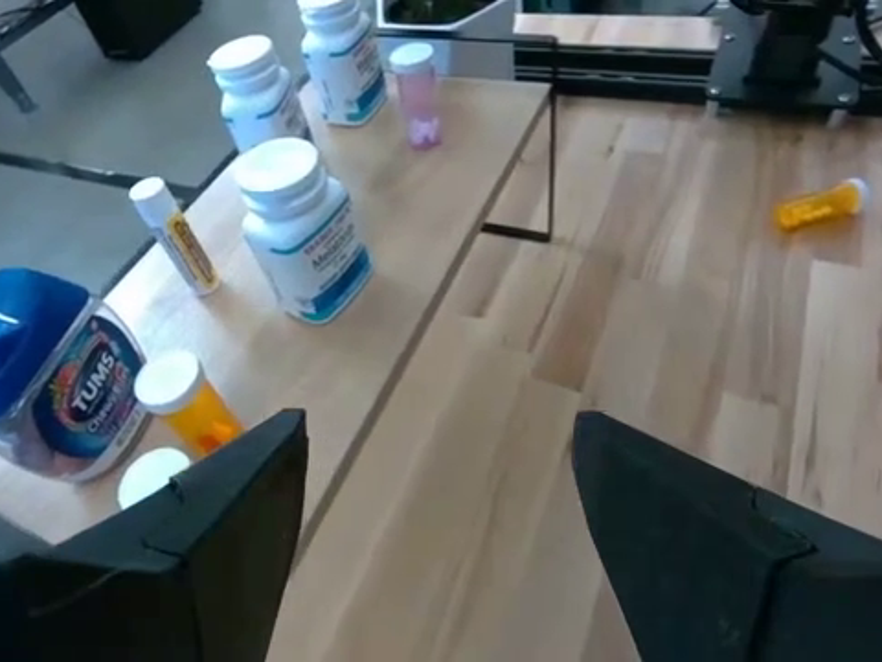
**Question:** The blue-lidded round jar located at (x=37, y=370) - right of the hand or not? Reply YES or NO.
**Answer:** NO.

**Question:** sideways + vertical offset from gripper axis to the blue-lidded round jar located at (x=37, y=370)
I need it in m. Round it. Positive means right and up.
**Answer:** (-0.15, -0.04)

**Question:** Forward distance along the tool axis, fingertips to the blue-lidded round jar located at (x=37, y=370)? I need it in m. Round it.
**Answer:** 0.12

